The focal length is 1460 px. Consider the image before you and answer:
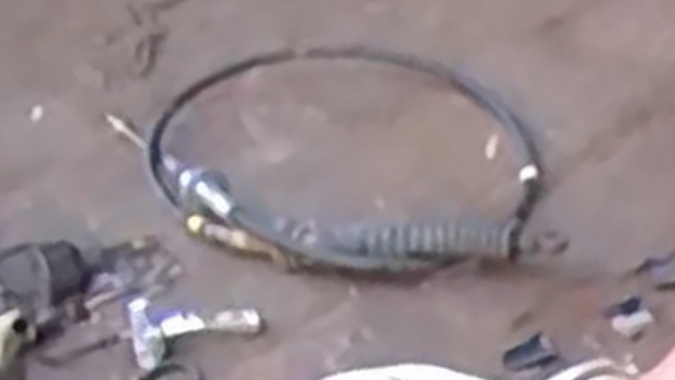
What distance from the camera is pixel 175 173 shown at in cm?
77.7

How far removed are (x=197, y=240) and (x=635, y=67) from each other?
290 millimetres

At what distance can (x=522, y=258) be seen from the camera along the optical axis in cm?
71.8

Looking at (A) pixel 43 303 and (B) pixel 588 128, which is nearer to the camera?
(A) pixel 43 303

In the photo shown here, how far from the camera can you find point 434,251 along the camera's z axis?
2.361ft

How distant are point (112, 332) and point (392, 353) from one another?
135mm

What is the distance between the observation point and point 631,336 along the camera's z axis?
69.2 centimetres

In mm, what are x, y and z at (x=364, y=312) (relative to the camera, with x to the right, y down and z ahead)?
(13, 59, 704)

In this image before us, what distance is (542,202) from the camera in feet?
2.497

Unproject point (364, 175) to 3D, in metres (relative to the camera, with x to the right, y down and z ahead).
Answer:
(0.015, -0.008, 0.804)

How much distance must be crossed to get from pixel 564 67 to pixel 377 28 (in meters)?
0.118

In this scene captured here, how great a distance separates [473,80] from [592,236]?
15.7 centimetres

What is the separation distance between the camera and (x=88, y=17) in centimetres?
92.0

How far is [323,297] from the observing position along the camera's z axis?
28.25 inches

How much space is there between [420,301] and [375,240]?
3.9 cm

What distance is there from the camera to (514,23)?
0.911 metres

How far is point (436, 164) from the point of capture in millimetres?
807

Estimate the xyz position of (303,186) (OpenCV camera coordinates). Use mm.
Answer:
(-18, -2, 785)

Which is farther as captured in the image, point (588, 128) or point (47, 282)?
point (588, 128)

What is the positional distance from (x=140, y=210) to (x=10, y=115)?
0.122 m
